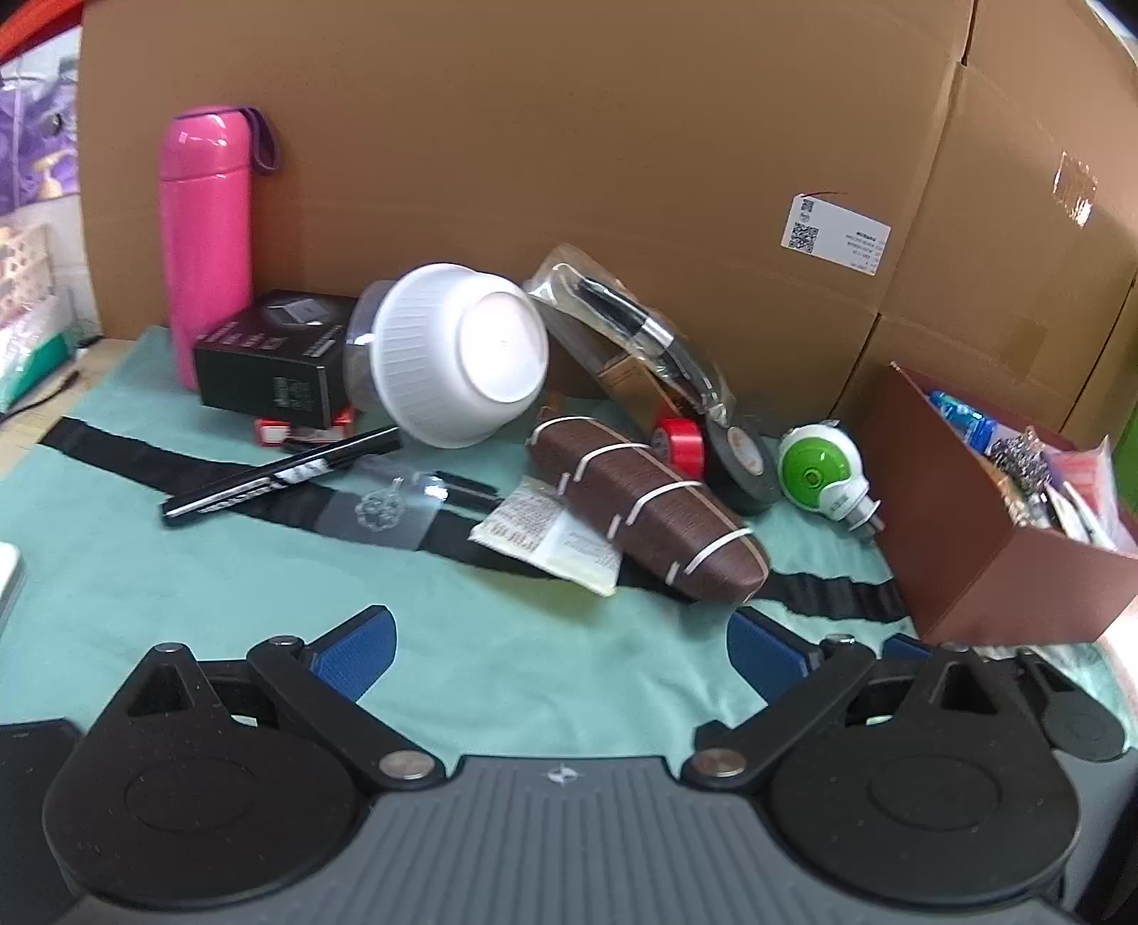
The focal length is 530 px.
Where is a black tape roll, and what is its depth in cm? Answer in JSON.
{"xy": [745, 455], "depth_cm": 32.3}
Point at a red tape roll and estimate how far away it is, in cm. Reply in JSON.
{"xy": [678, 442], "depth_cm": 30.3}
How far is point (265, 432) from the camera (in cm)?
27.8
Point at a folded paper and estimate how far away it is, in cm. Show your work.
Position in the image: (555, 541)
Endpoints: (496, 508), (621, 561)
Apparent size = sqrt((621 - 496)^2 + (561 - 508)^2) = 136 px
Real size: about 6.8 cm
Distance = focal length * real size / apparent size = 530 * 6.8 / 136 = 26.5 cm
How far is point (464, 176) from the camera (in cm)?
28.2
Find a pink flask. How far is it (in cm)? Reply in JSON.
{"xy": [201, 236], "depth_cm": 24.5}
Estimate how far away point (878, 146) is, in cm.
24.5
